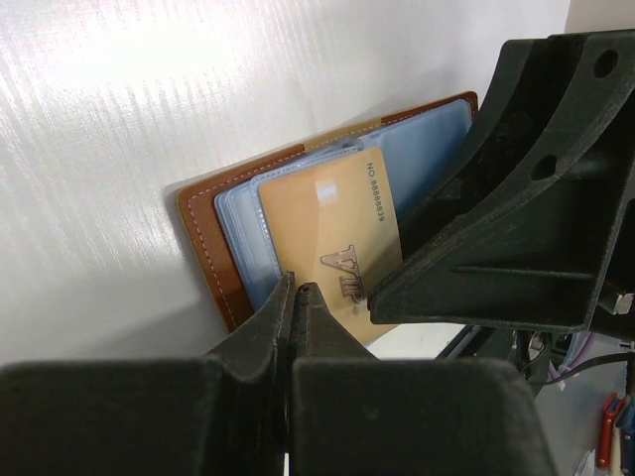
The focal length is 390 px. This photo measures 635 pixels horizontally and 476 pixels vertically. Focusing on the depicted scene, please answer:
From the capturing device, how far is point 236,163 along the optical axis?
0.463 feet

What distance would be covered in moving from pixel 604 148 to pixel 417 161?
6.9 centimetres

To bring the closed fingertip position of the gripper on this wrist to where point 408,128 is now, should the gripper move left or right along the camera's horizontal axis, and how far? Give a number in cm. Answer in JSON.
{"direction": "right", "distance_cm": 4.4}

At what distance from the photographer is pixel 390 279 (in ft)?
0.490

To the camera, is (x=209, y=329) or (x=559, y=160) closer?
(x=559, y=160)

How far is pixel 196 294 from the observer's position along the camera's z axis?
0.138m

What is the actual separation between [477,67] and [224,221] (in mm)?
196

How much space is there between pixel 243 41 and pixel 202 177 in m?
0.051

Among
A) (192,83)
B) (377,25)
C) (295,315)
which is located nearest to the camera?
(295,315)

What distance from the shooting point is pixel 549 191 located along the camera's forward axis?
0.133 meters

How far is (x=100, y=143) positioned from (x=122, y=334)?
0.194 feet

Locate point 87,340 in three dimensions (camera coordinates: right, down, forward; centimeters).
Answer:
(-7.0, 3.0, 11.6)

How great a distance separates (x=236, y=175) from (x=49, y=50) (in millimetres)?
62

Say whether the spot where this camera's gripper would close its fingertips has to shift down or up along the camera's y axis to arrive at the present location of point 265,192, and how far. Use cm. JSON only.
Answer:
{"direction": "up", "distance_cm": 3.6}

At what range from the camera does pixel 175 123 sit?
12.5 centimetres

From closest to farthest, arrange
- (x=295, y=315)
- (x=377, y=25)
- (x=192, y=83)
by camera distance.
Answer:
(x=295, y=315)
(x=192, y=83)
(x=377, y=25)

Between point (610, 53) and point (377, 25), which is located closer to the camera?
point (610, 53)

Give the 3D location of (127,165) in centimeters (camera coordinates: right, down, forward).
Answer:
(-5.9, -2.4, 11.8)

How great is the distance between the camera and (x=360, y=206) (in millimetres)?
155

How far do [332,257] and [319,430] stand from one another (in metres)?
0.125

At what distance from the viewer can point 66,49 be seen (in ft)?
0.340

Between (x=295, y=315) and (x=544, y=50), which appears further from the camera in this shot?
(x=544, y=50)

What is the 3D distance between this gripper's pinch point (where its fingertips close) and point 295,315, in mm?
43

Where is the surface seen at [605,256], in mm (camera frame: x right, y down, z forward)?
(96, 5, 129)

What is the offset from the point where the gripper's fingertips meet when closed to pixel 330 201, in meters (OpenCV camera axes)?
(0.010, -0.034, 0.000)

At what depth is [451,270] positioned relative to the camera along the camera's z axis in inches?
5.68

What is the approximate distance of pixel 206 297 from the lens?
14.0 centimetres
